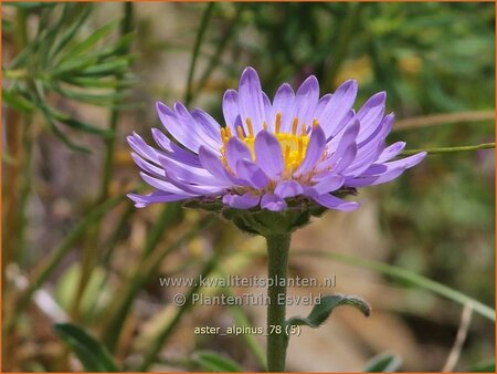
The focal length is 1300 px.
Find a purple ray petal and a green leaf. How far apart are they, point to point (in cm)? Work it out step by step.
Purple ray petal: at (388, 173), depth ≈ 17.5 cm
Green leaf: at (328, 309), depth ≈ 18.5 cm
Gap in the image plane ≈ 2.1 cm
Depth gap = 18.5 - 17.5 = 1.0 cm
Total distance = sqrt(gap in the image plane^2 + depth gap^2) = sqrt(2.1^2 + 1.0^2) = 2.3 cm
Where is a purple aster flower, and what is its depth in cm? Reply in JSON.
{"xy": [272, 149], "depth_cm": 17.2}
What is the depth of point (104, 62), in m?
0.25
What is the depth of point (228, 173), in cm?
17.5
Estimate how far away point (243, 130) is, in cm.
19.9
